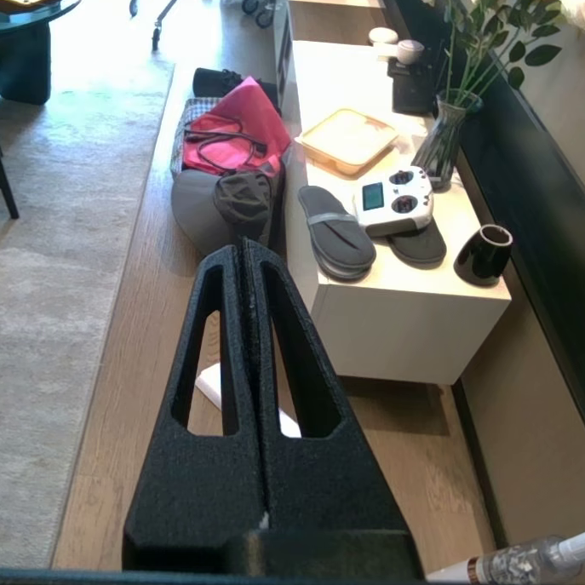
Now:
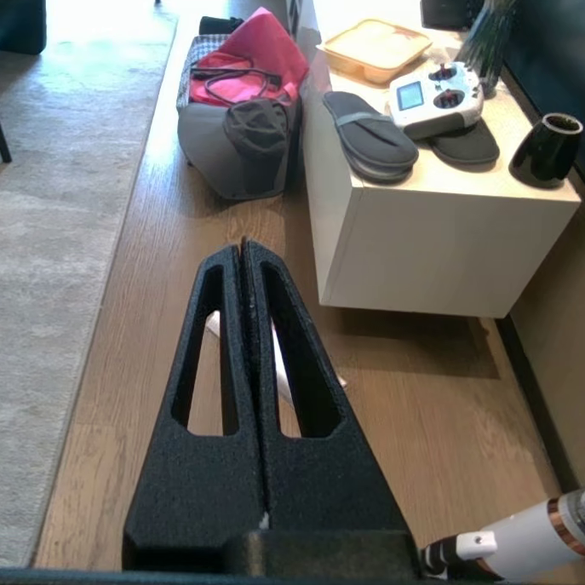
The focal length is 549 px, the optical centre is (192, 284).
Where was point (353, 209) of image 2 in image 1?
[320, 302]
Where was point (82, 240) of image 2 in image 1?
[83, 298]
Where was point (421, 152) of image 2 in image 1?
[379, 251]
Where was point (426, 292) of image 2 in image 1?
[384, 363]
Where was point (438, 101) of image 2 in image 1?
[395, 205]
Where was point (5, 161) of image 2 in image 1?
[13, 217]
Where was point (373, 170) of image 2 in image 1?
[336, 270]
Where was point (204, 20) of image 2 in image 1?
[198, 72]
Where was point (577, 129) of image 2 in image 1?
[508, 241]
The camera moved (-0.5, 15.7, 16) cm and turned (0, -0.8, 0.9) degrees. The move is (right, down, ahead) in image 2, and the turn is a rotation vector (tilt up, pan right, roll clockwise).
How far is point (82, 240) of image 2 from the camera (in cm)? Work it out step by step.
Same point in image 1: (83, 298)
Lens distortion: small
Corrected for the turn = (83, 298) rotated by (0, 0.8, -0.9) degrees = (91, 300)
Parallax in y = 300 - 240 = 60 px
Pixels from centre = 300 - 284 = 16 px
Depth = (focal length * move down - pixels from centre * move ahead) / parallax = (549 * 15.7 - 16 * 16) / 60 = (8619.3 - 256) / 60 = 8363.3 / 60 = 139.4 cm
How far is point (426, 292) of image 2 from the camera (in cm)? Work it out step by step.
Same point in image 1: (384, 363)
Lens distortion: small
Corrected for the turn = (384, 363) rotated by (0, 0.8, -0.9) degrees = (394, 360)
Parallax in y = 360 - 292 = 68 px
Pixels from centre = 360 - 284 = 76 px
Depth = (focal length * move down - pixels from centre * move ahead) / parallax = (549 * 15.7 - 76 * 16) / 68 = (8619.3 - 1216) / 68 = 7403.3 / 68 = 108.9 cm
